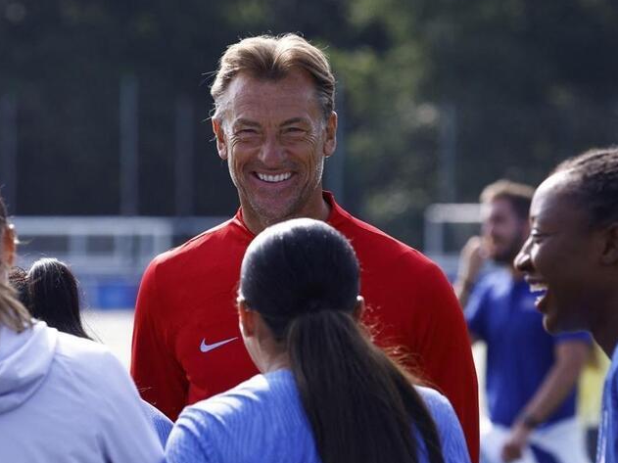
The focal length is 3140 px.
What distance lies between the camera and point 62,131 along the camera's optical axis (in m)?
61.1

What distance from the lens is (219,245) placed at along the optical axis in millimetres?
7806

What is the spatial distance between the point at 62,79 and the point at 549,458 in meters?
62.1

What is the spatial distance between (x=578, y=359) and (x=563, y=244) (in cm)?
828

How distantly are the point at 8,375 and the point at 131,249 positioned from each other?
166ft

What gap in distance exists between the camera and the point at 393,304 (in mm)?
7381

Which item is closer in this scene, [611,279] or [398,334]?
[611,279]

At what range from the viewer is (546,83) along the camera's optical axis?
78194 millimetres

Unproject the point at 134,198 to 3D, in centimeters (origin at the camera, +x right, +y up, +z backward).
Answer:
(-332, 63, -5979)

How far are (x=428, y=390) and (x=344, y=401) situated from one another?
33 centimetres

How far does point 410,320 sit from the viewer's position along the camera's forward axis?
24.1ft

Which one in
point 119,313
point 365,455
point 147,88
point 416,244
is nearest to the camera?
point 365,455

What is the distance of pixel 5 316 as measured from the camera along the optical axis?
19.1ft

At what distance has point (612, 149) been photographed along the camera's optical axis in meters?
6.42

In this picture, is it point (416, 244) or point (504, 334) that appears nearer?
point (504, 334)

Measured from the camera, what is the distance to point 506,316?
14985mm

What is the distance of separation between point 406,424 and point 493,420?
31.5 ft

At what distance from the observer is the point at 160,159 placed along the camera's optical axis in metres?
61.1

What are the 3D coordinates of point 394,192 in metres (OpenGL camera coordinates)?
(1.69, 0.78, -62.42)

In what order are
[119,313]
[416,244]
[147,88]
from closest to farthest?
[119,313], [416,244], [147,88]

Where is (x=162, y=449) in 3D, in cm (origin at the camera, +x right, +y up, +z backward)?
(-28, -42, -603)

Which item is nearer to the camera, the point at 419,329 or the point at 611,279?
the point at 611,279

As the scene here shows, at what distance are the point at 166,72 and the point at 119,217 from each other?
18937mm
